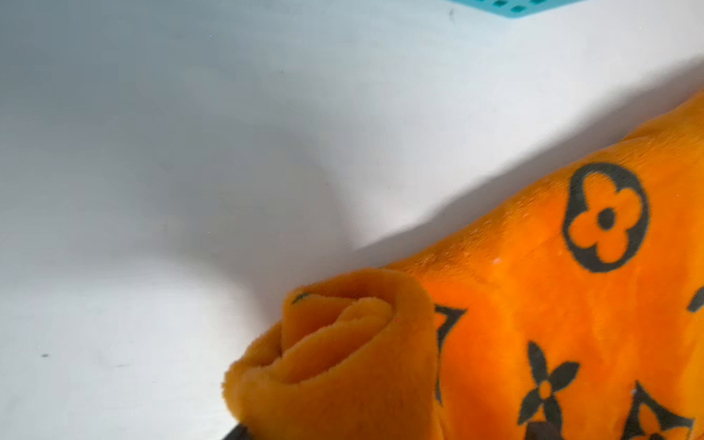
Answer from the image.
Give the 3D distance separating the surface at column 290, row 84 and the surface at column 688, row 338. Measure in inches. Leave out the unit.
10.5
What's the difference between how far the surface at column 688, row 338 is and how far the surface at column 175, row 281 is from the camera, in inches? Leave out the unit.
1.6
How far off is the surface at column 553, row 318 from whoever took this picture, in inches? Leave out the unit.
6.7
